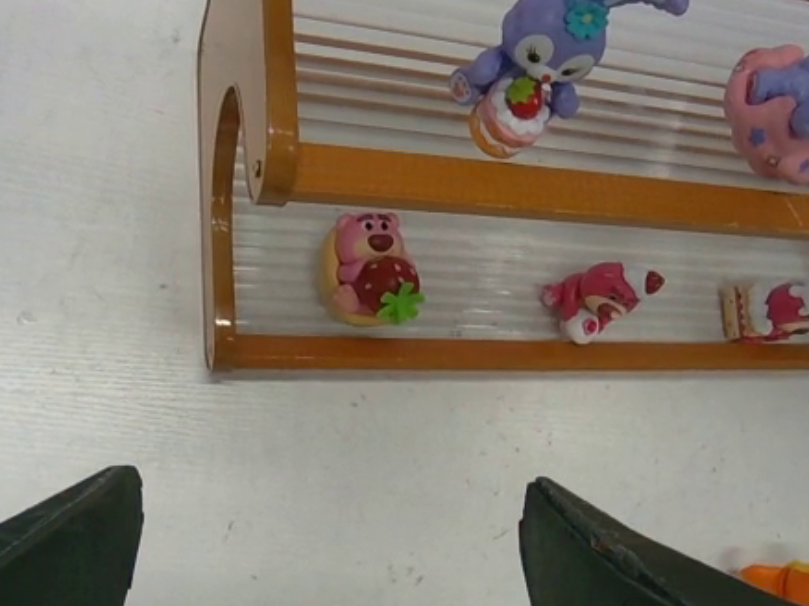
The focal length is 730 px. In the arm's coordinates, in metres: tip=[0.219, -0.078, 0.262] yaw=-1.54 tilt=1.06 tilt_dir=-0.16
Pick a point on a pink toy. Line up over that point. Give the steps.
Pink toy: at (608, 290)
Spot straight below the gripper: (194, 500)
Error right in the picture: about 0.224 m
Error up in the picture: about 0.121 m
Picture right, in the arm's axes = (cos(yaw), sin(yaw)) = (cos(-1.54), sin(-1.54)) = (0.031, -1.000)
Picture up, in the arm's axes = (-sin(yaw), cos(yaw)) = (1.000, 0.031)
Move = error right * picture right + error up * picture up = 0.224 * (0.031, -1.000) + 0.121 * (1.000, 0.031) = (0.128, -0.220) m
Goal = tip + move = (0.219, -0.078) + (0.128, -0.220) = (0.347, -0.298) m
Distance to move = sqrt(0.128^2 + (-0.220)^2) = 0.255 m
Already lined up (within 0.02 m)? 0.255 >= 0.02, so no
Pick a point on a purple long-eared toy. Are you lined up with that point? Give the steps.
Purple long-eared toy: at (555, 28)
Spot straight below the gripper: (194, 500)
Error right in the picture: about 0.088 m
Error up in the picture: about 0.153 m
Picture right, in the arm's axes = (cos(yaw), sin(yaw)) = (cos(-1.54), sin(-1.54)) = (0.031, -1.000)
Picture up, in the arm's axes = (-sin(yaw), cos(yaw)) = (1.000, 0.031)
Move = error right * picture right + error up * picture up = 0.088 * (0.031, -1.000) + 0.153 * (1.000, 0.031) = (0.156, -0.083) m
Goal = tip + move = (0.219, -0.078) + (0.156, -0.083) = (0.375, -0.161) m
Distance to move = sqrt(0.156^2 + (-0.083)^2) = 0.177 m
Lined up (within 0.02 m)? 0.177 >= 0.02, so no
